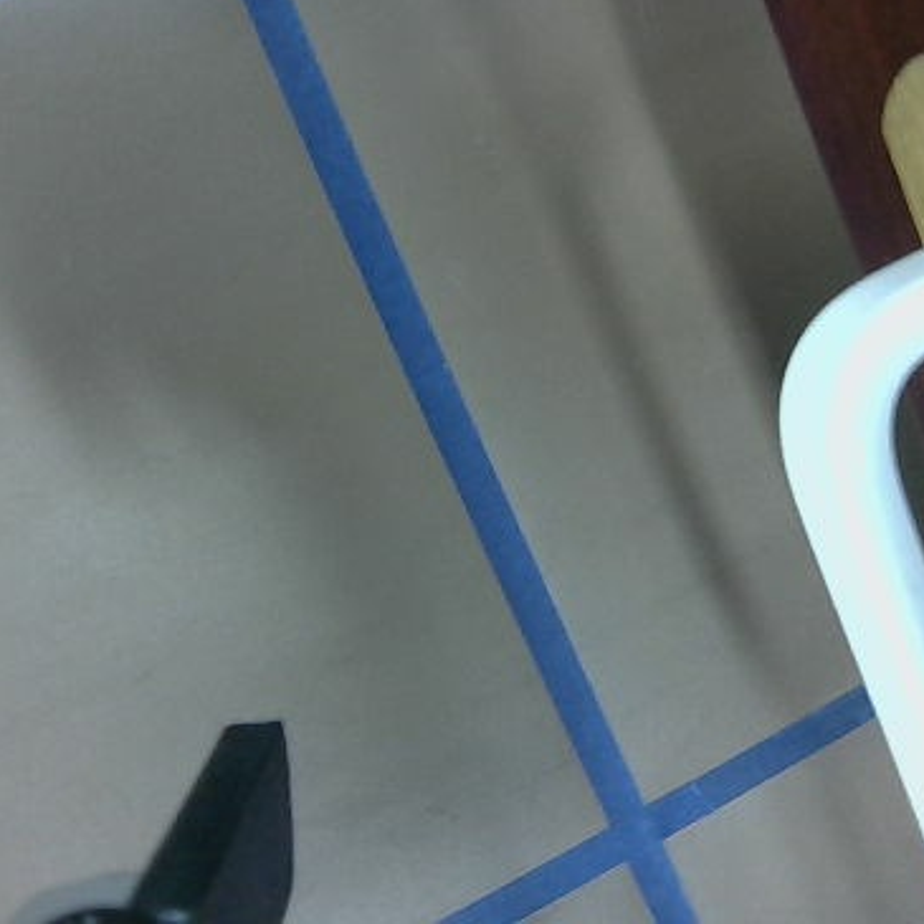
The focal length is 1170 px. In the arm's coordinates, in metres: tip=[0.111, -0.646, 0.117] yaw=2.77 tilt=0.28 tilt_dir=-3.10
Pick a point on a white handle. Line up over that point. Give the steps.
White handle: at (854, 360)
Where the gripper would land: (477, 566)
Error right in the image ≈ 0.017 m
Error up in the image ≈ 0.053 m
Image right, in the arm's axes = (cos(yaw), sin(yaw)) = (cos(2.77), sin(2.77)) = (-0.932, 0.363)
Image up, in the arm's axes = (-sin(yaw), cos(yaw)) = (-0.363, -0.932)
Move = error right × image right + error up × image up = 0.017 × (-0.932, 0.363) + 0.053 × (-0.363, -0.932) = (-0.035, -0.043) m
New position = tip + move = (0.111, -0.646) + (-0.035, -0.043) = (0.076, -0.689) m
Distance to move = √((-0.035)² + (-0.043)²) = 0.055 m
Lined up before the move (within 0.02 m)? 0.055 ≥ 0.02, so no
